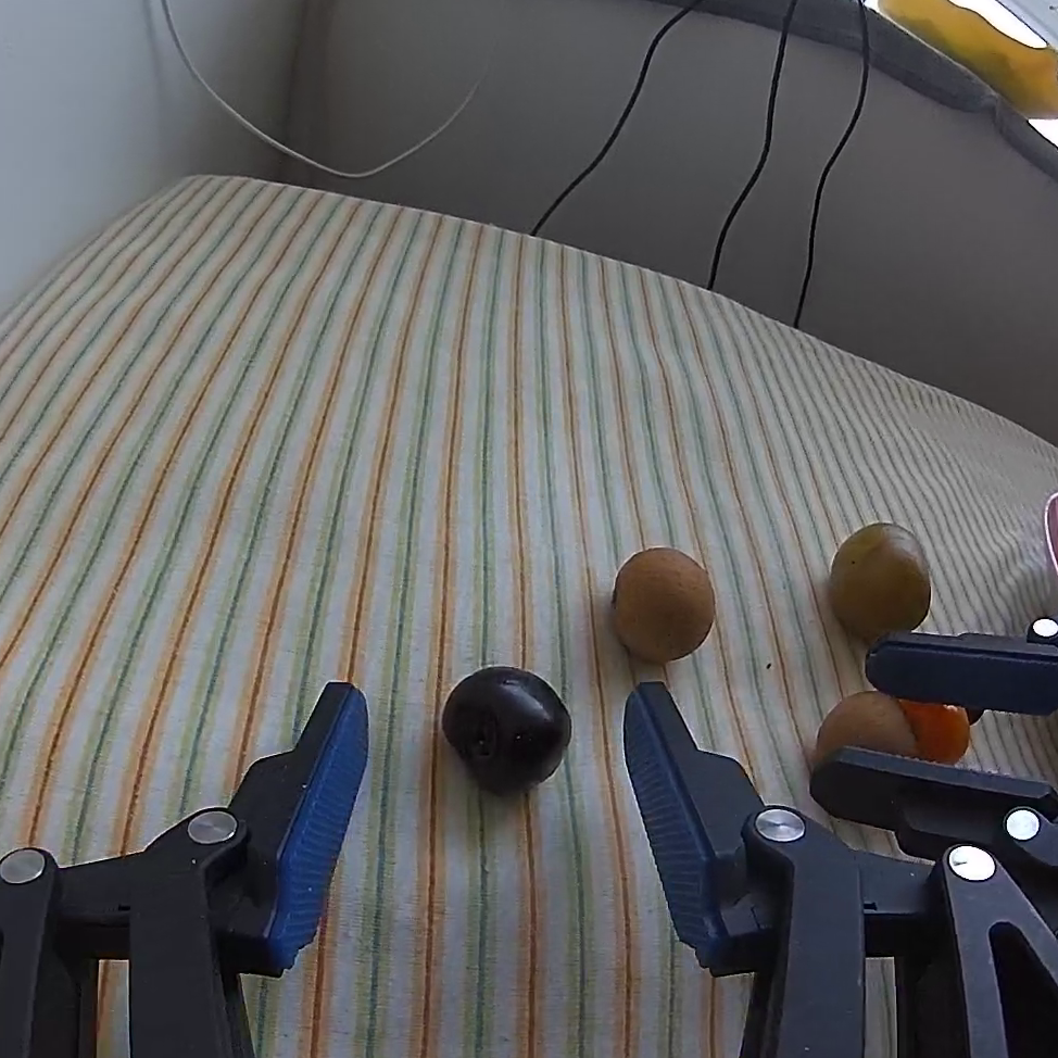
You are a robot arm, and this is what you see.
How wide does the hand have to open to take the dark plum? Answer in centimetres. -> about 2.2 centimeters
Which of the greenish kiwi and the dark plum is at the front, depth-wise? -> the dark plum
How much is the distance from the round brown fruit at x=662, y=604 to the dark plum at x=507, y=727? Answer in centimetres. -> about 5.0 centimeters
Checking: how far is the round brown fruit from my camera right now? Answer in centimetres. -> about 14.7 centimeters
